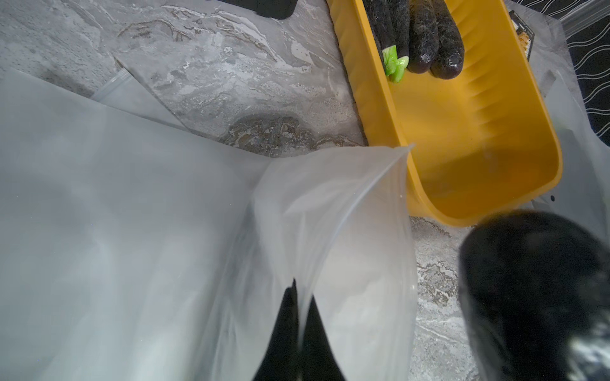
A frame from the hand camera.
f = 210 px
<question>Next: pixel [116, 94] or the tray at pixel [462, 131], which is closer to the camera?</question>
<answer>pixel [116, 94]</answer>
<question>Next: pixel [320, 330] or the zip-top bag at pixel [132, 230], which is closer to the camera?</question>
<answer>pixel [320, 330]</answer>
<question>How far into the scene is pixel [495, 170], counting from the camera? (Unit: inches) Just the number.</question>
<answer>12.3</answer>
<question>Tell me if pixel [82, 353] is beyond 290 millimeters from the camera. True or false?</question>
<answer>false</answer>
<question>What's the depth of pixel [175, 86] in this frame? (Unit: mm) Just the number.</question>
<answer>214</answer>
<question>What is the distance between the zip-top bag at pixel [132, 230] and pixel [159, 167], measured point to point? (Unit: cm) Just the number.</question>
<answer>5.5</answer>
